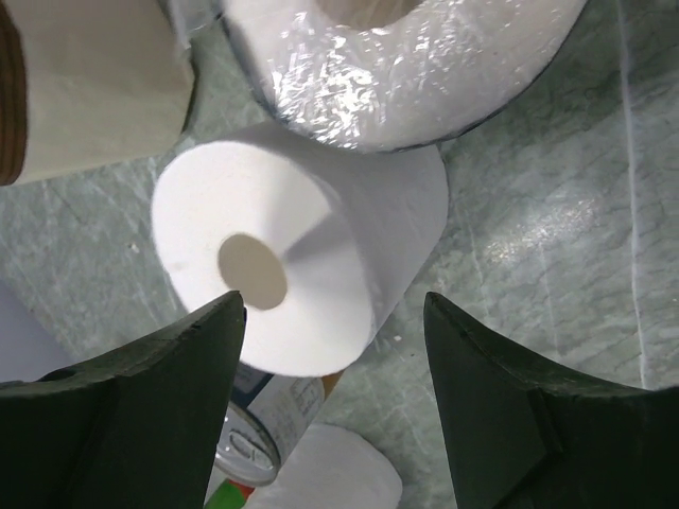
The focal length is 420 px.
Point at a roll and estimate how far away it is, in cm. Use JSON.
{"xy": [321, 232], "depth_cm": 14.2}
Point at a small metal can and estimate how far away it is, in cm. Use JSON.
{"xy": [272, 410], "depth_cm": 22.5}
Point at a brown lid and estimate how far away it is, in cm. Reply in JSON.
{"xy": [19, 124], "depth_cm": 19.1}
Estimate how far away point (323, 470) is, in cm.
33.2
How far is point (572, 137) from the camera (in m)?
0.185
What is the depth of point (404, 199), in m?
0.171
